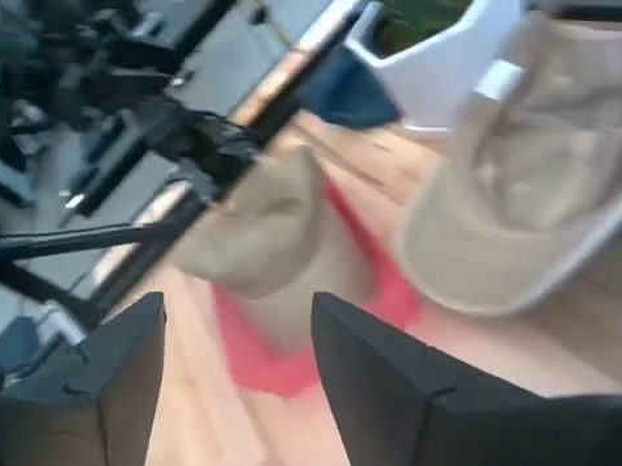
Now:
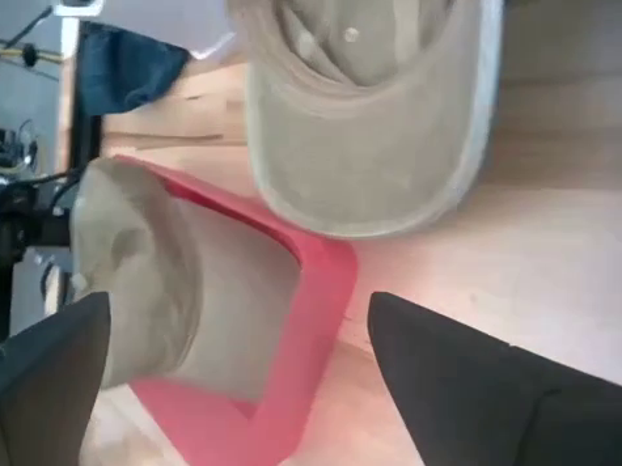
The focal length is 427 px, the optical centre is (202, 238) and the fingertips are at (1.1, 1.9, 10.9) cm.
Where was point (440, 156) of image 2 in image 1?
[513, 285]
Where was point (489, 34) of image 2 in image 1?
[589, 240]
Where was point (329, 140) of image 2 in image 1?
[458, 238]
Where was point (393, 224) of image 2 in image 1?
[461, 305]
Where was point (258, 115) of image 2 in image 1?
[425, 195]
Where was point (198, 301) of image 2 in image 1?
[302, 268]
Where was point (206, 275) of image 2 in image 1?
[317, 256]
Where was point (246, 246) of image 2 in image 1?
[355, 260]
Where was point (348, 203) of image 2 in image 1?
[442, 278]
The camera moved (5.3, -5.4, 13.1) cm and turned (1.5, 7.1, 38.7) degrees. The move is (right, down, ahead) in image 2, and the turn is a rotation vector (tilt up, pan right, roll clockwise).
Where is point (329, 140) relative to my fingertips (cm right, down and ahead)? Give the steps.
Match in image 1: (458, 238)
Lens distortion: small
Without the rotation = (458, 238) rotated by (-1.5, -7.1, -38.7) degrees = (345, 114)
Parallax in y = 114 − 140 = -26 px
Pixels from centre = 114 − 238 = -124 px
Depth = (focal length × move down − pixels from centre × move ahead) / parallax = (427 × (-5.4) − (-124) × 13.1) / (-26) = (-2305.8 − (-1624.4)) / (-26) = -681.4 / (-26) = 26.2 cm
Right of the camera = (x − centre x) × depth / focal length = (329 − 202) × 26.2 / 427 = 7.8 cm
Down from the camera = (y − centre y) × depth / focal length = (140 − 238) × 26.2 / 427 = -6.0 cm
Offset = (right, down, depth) − fingertips = (7.8, -6.0, 26.2) − (1.1, 1.9, 10.9) = (6.7, -7.9, 15.3) cm
If I closed now, would that point be between the fingertips? no
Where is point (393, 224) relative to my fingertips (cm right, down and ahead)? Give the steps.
Match in image 1: (461, 305)
Lens distortion: small
Without the rotation = (461, 305) rotated by (-1.5, -7.1, -38.7) degrees = (386, 162)
Parallax in y = 162 − 224 = -62 px
Pixels from centre = 162 − 238 = -76 px
Depth = (focal length × move down − pixels from centre × move ahead) / parallax = (427 × (-5.4) − (-76) × 13.1) / (-62) = (-2305.8 − (-995.6)) / (-62) = -1310.2 / (-62) = 21.1 cm
Right of the camera = (x − centre x) × depth / focal length = (393 − 202) × 21.1 / 427 = 9.4 cm
Down from the camera = (y − centre y) × depth / focal length = (224 − 238) × 21.1 / 427 = -0.7 cm
Offset = (right, down, depth) − fingertips = (9.4, -0.7, 21.1) − (1.1, 1.9, 10.9) = (8.3, -2.6, 10.2) cm
If I closed now, would that point be between the fingertips? no
